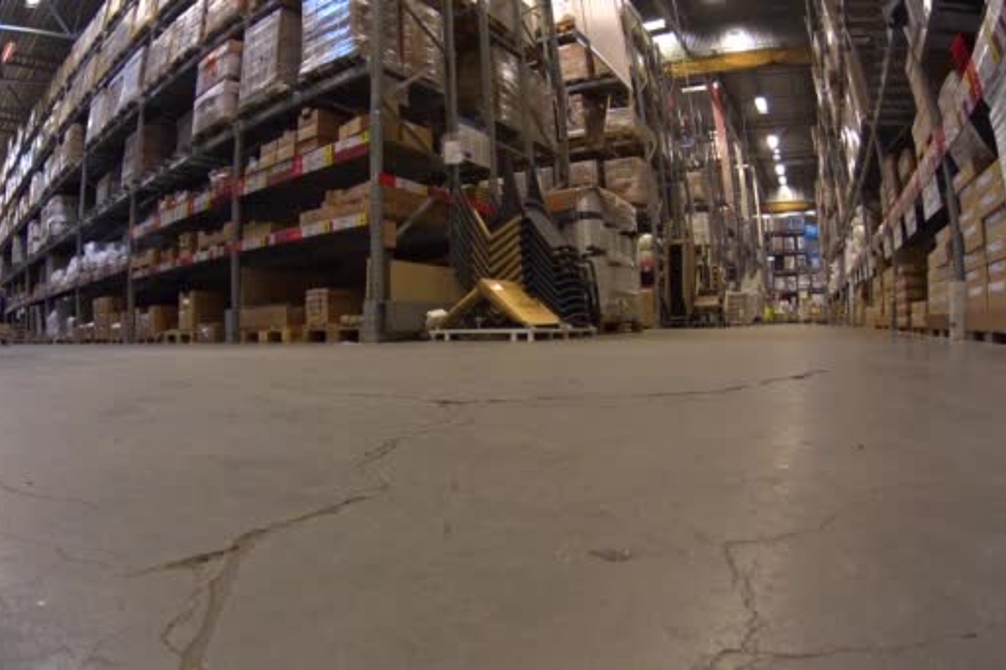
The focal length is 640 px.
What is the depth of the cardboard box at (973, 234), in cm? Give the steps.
Edge pixels: (968, 213), (974, 250)
Actual size ≈ 21.6 cm
Size in pixels = √((974 - 968)² + (250 - 213)²) = 37 px
Distance from the camera = focal length · actual size / size in pixels = 640 · 21.6 / 37 = 373.6 cm
